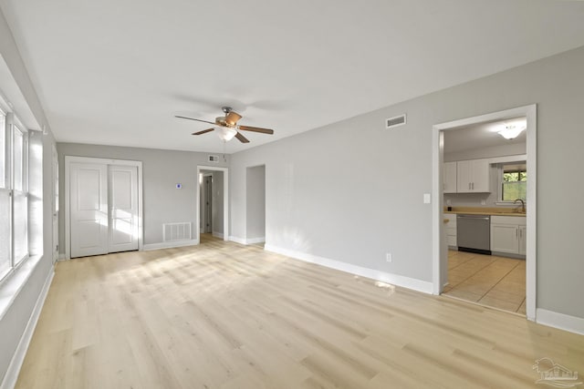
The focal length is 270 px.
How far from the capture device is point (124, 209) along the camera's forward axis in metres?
6.46

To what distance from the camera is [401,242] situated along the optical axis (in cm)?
381

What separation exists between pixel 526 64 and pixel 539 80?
0.21m

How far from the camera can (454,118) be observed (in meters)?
3.26

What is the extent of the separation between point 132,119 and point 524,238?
7535 mm

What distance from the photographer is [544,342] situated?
2334mm

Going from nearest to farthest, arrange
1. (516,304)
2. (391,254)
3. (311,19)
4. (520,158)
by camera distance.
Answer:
(311,19)
(516,304)
(391,254)
(520,158)

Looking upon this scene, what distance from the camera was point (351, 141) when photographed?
4.48 metres

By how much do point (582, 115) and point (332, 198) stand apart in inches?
123

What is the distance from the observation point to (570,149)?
2.51 m

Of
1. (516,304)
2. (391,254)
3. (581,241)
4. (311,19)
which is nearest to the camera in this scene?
(311,19)

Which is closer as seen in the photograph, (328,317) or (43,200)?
(328,317)

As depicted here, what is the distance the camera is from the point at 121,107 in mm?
3795

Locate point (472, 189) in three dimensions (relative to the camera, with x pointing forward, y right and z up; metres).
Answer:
(6.56, 4.33, 0.13)

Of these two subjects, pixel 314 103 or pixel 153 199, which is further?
pixel 153 199

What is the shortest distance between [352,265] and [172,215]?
16.1ft

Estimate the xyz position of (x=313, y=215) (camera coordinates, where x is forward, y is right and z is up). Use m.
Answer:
(5.24, 0.41, -0.40)

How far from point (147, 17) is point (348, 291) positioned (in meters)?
3.56

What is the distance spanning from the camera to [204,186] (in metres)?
9.91

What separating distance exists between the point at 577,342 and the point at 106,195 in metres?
7.80

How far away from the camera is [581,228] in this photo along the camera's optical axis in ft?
8.09

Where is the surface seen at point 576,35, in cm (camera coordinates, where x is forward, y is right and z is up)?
(226, 235, 131)

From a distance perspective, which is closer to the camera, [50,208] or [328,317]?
[328,317]
